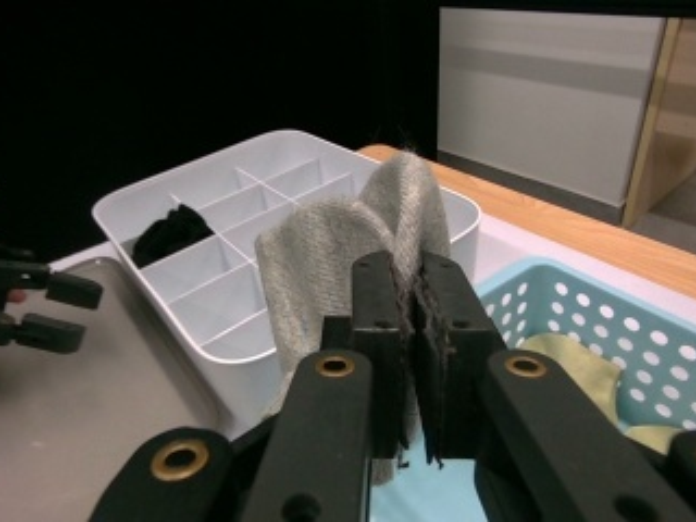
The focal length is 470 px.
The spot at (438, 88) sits 63 inches from the camera.
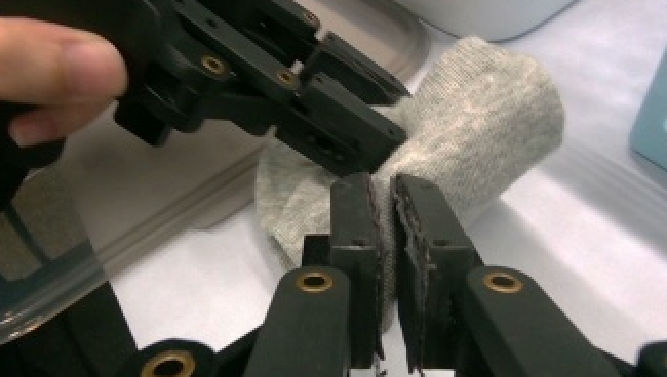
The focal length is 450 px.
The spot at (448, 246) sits 3 inches from the camera.
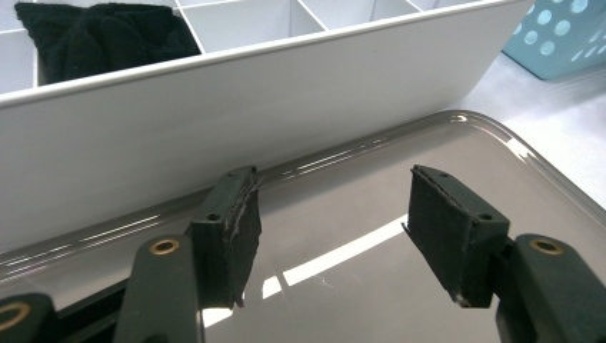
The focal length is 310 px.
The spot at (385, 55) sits 5 inches from the camera.
